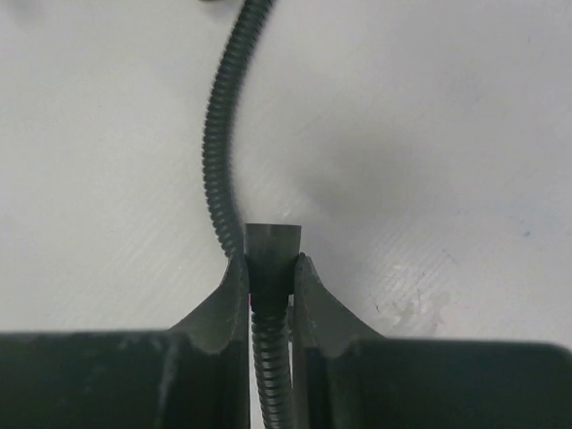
Prompt: Give me the range from the camera to the hose at x=217, y=129. I need it in centimetres. Tell me briefly.
Response: Approximately 19.7 cm.

Prompt: Along the viewing direction, how far away is the spot at x=495, y=0, in centimetres? Tell me briefly.
Response: Roughly 18.6 cm.

Prompt: depth of the spot at x=536, y=130
I need it in centimetres. Tell me briefly.
Response: Depth: 18.1 cm.

